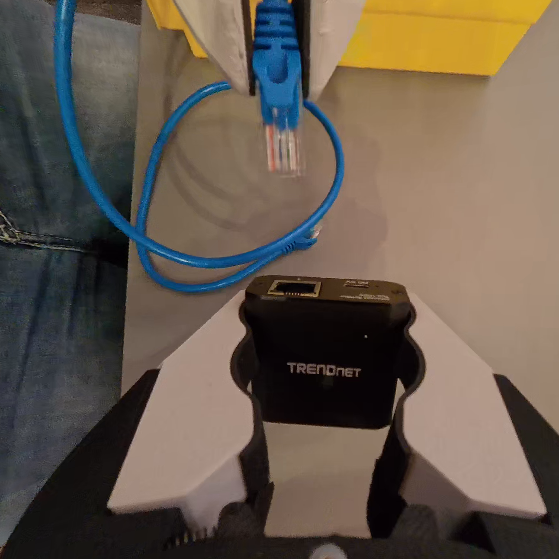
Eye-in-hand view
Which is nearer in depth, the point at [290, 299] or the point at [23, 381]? point at [290, 299]
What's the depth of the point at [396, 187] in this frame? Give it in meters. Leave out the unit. 0.293
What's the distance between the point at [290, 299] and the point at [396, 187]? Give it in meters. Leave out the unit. 0.223
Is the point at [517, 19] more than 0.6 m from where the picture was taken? no
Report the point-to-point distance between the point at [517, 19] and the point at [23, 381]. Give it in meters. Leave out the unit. 0.461
